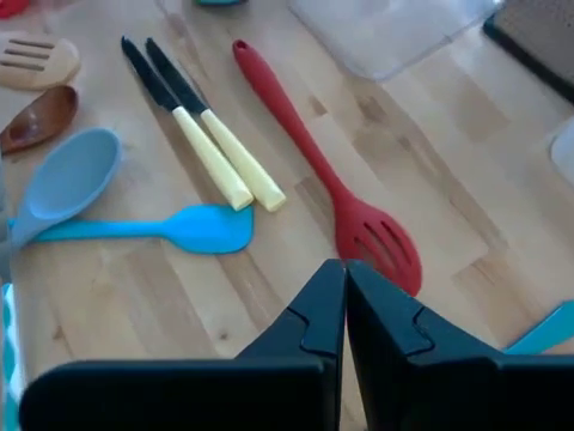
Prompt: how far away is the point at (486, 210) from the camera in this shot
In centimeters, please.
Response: 30.3 centimeters

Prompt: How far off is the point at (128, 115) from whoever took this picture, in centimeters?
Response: 34.9 centimeters

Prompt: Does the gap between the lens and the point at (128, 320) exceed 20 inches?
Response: No

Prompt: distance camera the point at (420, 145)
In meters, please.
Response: 0.325 meters

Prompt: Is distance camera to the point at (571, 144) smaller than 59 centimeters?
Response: Yes

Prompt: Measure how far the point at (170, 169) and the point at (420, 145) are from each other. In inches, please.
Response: 8.3 inches

